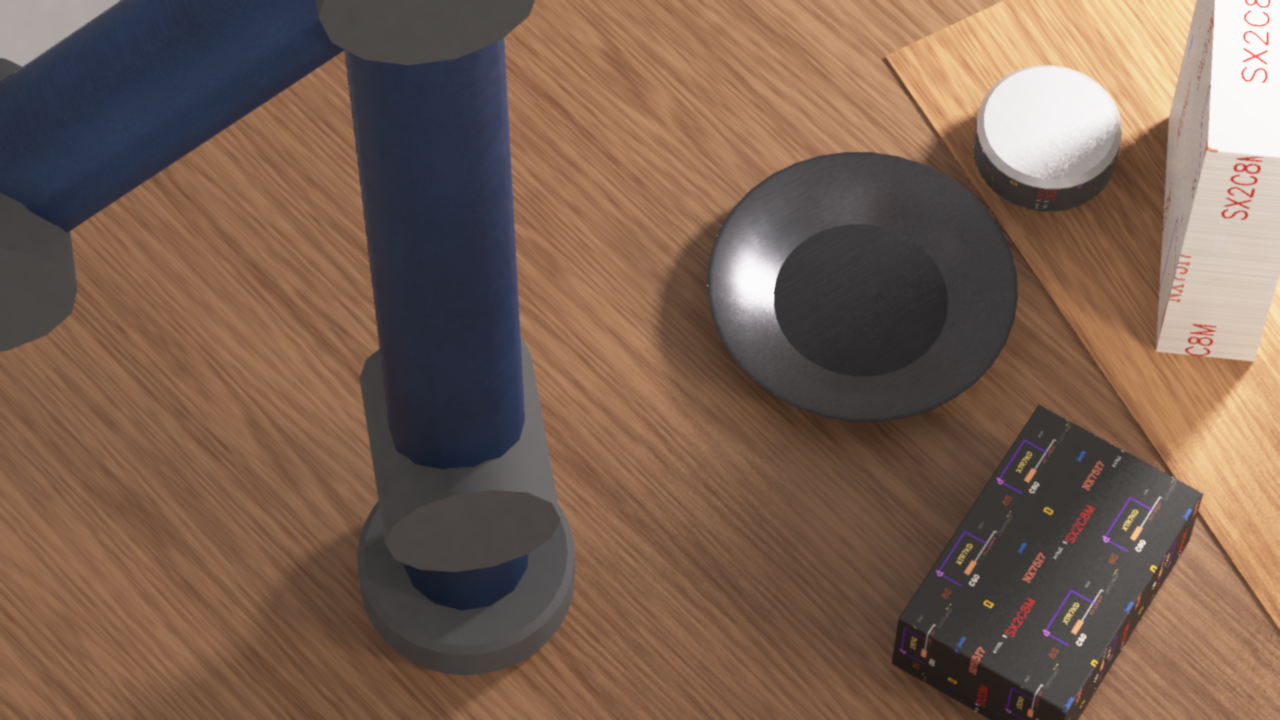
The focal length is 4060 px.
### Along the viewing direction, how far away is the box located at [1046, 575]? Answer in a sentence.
The depth of the box located at [1046, 575] is 221cm.

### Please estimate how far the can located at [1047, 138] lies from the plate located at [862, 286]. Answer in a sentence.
The distance of the can located at [1047, 138] from the plate located at [862, 286] is about 14cm.

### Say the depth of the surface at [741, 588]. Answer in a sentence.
In camera coordinates, the surface at [741, 588] has a depth of 227cm.

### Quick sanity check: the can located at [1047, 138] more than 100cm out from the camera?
Yes

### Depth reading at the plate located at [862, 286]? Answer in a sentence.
The camera depth at the plate located at [862, 286] is 236cm.

